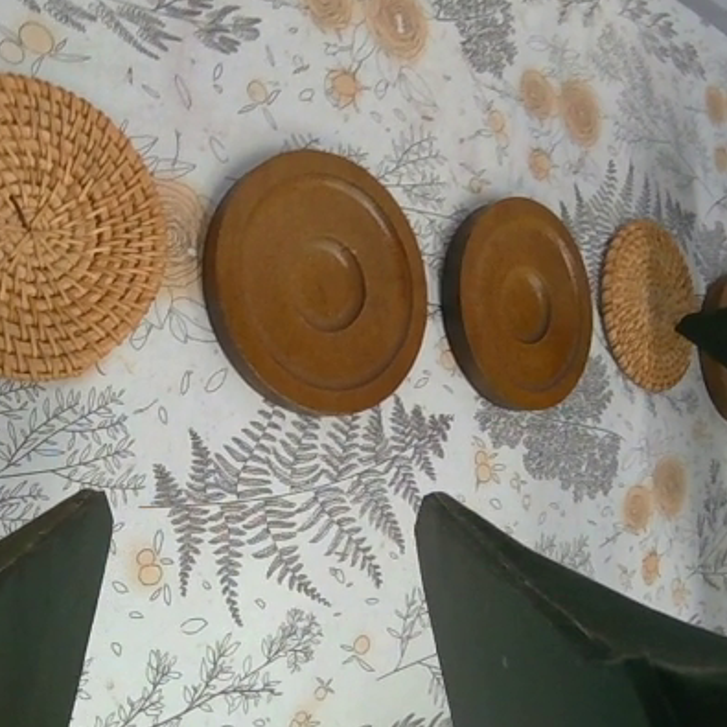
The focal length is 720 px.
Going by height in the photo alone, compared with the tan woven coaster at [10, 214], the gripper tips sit lower.
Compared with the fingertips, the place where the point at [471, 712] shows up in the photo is lower.
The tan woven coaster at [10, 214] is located 0.141 m from the end effector's fingertips.
